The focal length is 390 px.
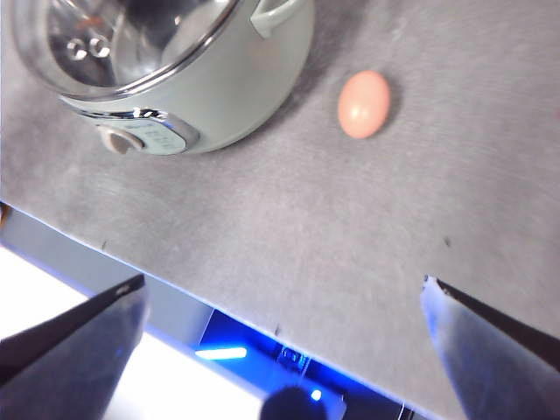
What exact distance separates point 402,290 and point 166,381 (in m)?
0.24

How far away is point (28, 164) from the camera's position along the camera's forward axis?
0.50 meters

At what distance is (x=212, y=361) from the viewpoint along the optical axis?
366 mm

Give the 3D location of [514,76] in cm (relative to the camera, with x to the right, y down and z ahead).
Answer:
(18.9, -11.0, 33.0)

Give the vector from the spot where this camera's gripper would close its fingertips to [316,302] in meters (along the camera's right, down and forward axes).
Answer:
(0.026, 0.056, 0.210)

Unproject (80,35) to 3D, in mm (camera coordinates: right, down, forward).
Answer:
(-206, -174, 397)

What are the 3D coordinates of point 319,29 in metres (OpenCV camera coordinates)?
(0.033, -0.183, 0.404)

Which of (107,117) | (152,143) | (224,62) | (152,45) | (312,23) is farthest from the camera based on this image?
(152,45)

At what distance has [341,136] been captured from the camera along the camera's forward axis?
37.1 centimetres

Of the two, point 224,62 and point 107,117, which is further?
point 107,117

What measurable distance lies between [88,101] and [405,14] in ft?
0.96

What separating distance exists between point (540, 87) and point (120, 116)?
336 millimetres

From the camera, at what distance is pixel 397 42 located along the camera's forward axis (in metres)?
0.37

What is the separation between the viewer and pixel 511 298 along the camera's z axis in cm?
29.6

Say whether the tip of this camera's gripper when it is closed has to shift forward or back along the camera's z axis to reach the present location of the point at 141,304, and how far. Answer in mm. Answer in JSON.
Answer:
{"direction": "back", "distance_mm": 18}

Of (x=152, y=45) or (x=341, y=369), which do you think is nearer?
(x=341, y=369)

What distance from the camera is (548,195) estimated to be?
0.30 meters

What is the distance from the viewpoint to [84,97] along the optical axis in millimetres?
304

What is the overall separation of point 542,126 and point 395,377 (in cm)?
23.0

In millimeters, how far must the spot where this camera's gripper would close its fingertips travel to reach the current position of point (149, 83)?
207

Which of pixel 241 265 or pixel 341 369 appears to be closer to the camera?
pixel 341 369

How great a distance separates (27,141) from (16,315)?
0.715ft

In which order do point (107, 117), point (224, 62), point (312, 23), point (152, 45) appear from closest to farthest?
point (224, 62) → point (107, 117) → point (312, 23) → point (152, 45)

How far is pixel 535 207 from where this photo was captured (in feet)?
1.00

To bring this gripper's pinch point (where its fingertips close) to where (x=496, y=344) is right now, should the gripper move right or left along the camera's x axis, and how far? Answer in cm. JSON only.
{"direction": "right", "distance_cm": 4.8}

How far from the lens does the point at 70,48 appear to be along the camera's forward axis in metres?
0.38

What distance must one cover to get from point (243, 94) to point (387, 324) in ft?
0.73
